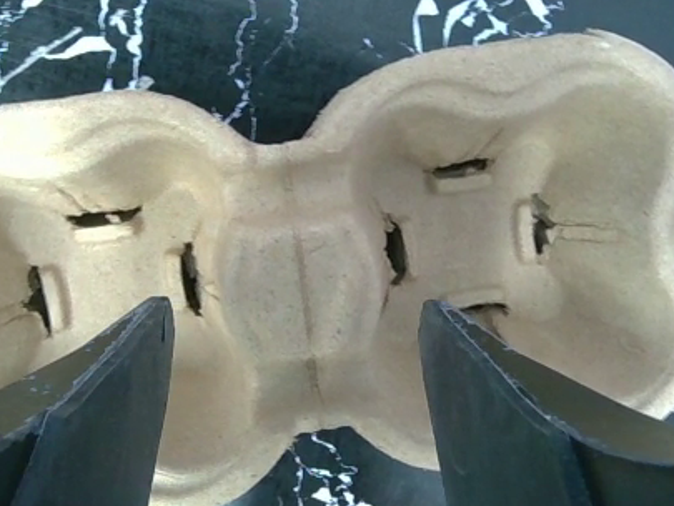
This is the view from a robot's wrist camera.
Query: Which of these is closer to the viewer: the point at (90, 441) or the cup carrier at (297, 238)?
Result: the point at (90, 441)
Query: Which of these is closer to the viewer: the point at (64, 470) or the point at (323, 85)?
Result: the point at (64, 470)
Query: Which of these is closer to the viewer: the point at (147, 120) or the point at (112, 370)?
Result: the point at (112, 370)
Query: Which of these is closer to the viewer: the point at (307, 192) or the point at (272, 105)?
Result: the point at (307, 192)
Query: Tell me how far it is between the cup carrier at (297, 238) and the point at (307, 192).
Result: 10 mm
Query: Length of the straight line joining the point at (323, 85) and the point at (90, 441)?
Result: 158 mm
